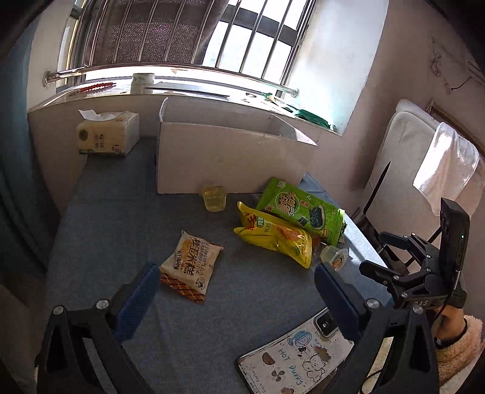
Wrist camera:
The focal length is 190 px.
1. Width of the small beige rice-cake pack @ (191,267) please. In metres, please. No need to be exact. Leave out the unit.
0.05
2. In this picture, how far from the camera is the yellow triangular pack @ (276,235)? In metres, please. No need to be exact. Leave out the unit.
0.24
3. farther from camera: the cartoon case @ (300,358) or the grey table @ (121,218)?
grey table
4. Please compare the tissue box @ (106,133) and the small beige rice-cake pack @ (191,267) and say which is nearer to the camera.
small beige rice-cake pack
